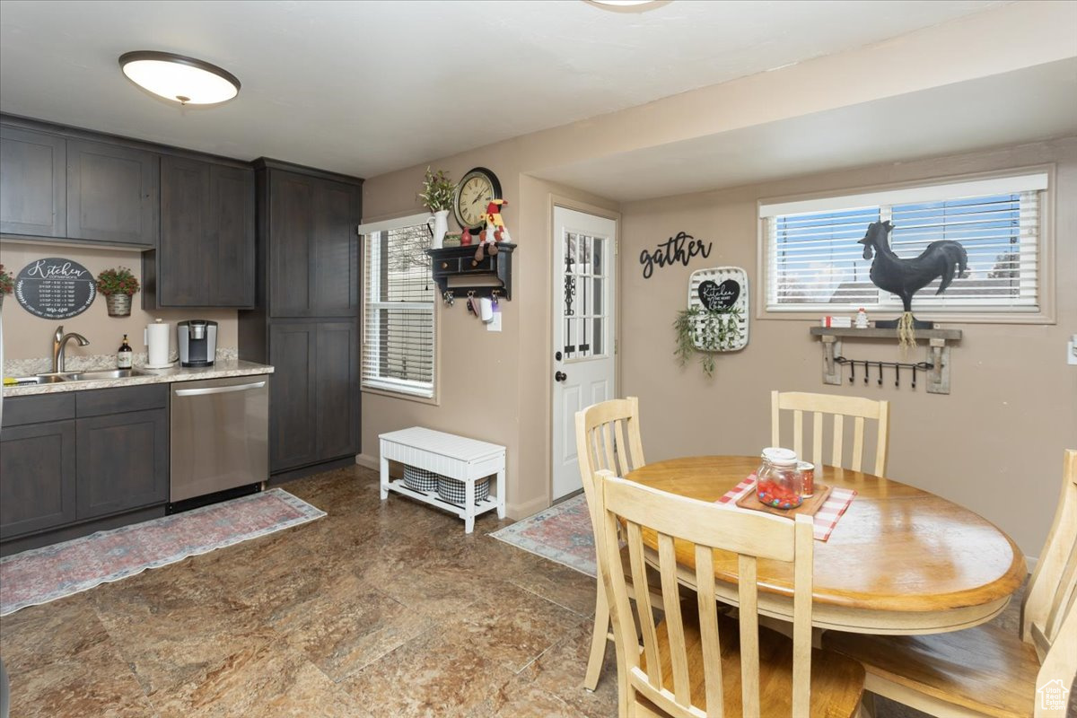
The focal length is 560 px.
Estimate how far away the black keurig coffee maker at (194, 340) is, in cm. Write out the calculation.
Endpoints: (197, 319), (197, 366)
Real size ≈ 34.9 cm
Size in pixels = 366 - 319 = 47 px
Distance = focal length * real size / size in pixels = 560 * 34.9 / 47 = 415.8 cm
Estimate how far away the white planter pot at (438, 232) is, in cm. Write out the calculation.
Endpoints: (439, 210), (437, 248)
Real size ≈ 27.6 cm
Size in pixels = sqrt((439 - 437)^2 + (248 - 210)^2) = 38 px
Distance = focal length * real size / size in pixels = 560 * 27.6 / 38 = 406.7 cm
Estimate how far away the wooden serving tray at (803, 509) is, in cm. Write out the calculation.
Endpoints: (736, 502), (826, 499)
Real size ≈ 29.5 cm
Size in pixels = sqrt((826 - 736)^2 + (502 - 499)^2) = 90 px
Distance = focal length * real size / size in pixels = 560 * 29.5 / 90 = 183.6 cm
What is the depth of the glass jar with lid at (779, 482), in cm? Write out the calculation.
Endpoints: (780, 447), (780, 509)
Real size ≈ 20.1 cm
Size in pixels = 509 - 447 = 62 px
Distance = focal length * real size / size in pixels = 560 * 20.1 / 62 = 181.5 cm
